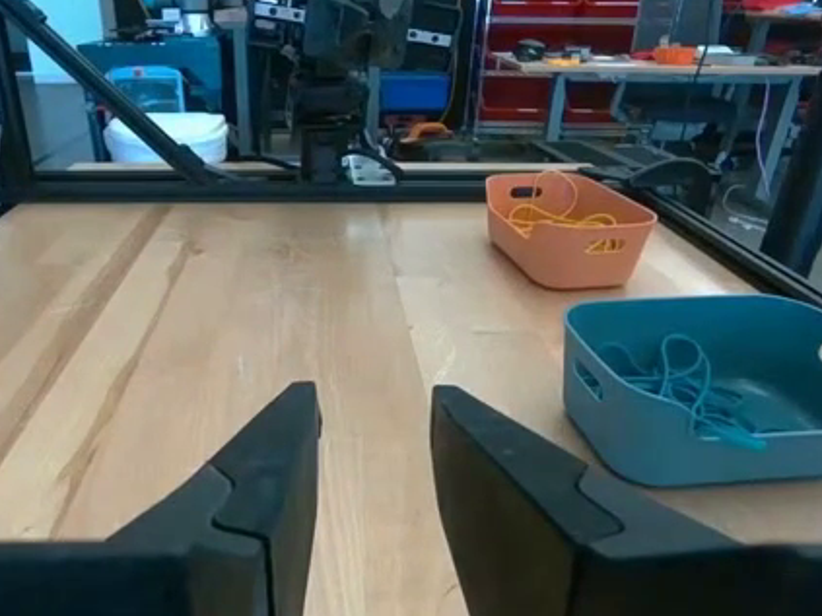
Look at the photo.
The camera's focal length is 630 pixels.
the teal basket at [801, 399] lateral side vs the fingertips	right
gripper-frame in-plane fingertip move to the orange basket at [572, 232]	18.5 cm right / 6.4 cm down
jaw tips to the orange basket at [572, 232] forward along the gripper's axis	38.4 cm
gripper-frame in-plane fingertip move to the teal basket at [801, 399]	26.7 cm right / 12.2 cm down
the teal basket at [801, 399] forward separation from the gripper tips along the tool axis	22.3 cm
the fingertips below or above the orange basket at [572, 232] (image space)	below
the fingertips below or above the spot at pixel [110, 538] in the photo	above
